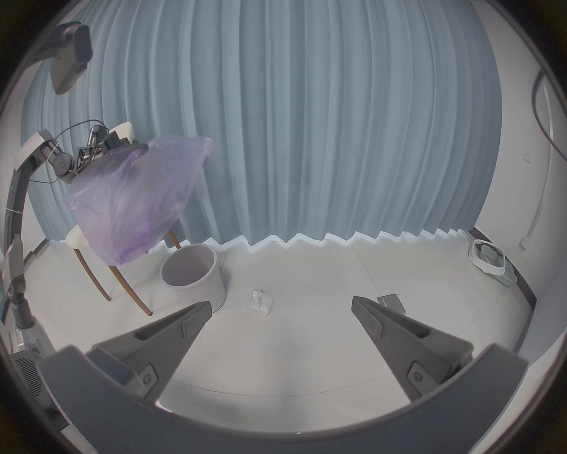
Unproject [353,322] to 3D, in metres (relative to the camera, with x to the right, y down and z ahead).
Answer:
(0.288, 0.384, 0.525)

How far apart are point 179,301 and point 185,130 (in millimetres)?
841

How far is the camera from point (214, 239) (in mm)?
918

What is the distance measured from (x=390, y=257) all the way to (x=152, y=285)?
1.38m

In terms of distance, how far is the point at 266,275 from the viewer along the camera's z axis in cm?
74.9

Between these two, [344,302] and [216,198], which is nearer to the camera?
[344,302]

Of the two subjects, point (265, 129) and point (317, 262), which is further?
point (317, 262)

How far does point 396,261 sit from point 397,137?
0.67 metres

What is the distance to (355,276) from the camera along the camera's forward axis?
2.332ft

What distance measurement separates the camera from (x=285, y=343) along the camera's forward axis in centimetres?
48.1

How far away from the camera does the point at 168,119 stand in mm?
520

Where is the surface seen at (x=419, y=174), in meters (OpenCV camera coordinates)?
(0.795, -0.309, 0.671)

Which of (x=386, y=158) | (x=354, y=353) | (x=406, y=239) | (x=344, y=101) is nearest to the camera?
(x=354, y=353)

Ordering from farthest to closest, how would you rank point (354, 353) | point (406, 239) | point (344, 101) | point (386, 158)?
point (406, 239), point (386, 158), point (344, 101), point (354, 353)

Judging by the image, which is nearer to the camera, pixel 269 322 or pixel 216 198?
pixel 269 322

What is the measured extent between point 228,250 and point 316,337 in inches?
26.73

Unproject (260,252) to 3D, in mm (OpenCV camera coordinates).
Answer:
(-133, 144, 885)

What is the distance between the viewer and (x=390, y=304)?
556 millimetres

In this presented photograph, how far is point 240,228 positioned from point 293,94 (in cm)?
76.4

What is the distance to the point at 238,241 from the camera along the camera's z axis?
3.192 ft

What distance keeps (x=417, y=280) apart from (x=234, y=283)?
0.97 metres

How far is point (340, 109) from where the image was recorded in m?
0.54

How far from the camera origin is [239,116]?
0.53 m
